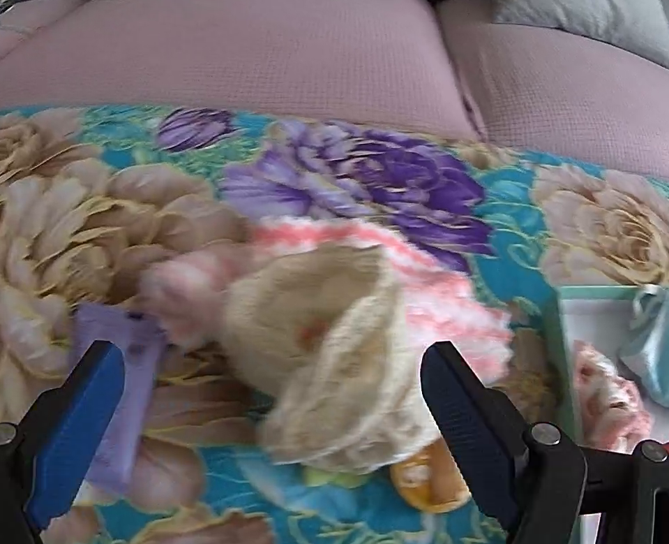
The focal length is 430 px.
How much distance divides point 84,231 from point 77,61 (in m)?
0.344

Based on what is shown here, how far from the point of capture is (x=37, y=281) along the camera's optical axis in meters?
0.245

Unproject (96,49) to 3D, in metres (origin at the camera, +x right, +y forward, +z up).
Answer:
(-0.320, 0.465, 0.305)

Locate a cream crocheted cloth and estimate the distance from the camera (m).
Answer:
(341, 380), 0.154 m

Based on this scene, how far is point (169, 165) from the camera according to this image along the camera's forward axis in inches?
12.66

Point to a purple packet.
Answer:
[134,380]

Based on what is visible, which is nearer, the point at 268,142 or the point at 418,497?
the point at 418,497

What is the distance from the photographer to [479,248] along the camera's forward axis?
0.292 m

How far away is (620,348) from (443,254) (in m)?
0.146

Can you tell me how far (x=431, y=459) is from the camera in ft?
0.626

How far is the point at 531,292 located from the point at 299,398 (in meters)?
0.194

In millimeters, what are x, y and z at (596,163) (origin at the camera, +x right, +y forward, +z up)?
(297, 405, 110)

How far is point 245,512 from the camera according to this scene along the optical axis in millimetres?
184

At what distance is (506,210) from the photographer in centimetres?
31.5

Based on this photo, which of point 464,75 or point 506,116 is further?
point 464,75

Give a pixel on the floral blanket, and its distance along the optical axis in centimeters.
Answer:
(201, 206), 29.9 centimeters

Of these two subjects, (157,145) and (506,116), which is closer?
(157,145)

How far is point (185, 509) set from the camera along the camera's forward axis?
18.1cm

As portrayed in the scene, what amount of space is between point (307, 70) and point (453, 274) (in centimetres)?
30.9

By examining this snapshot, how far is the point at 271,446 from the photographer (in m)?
0.158
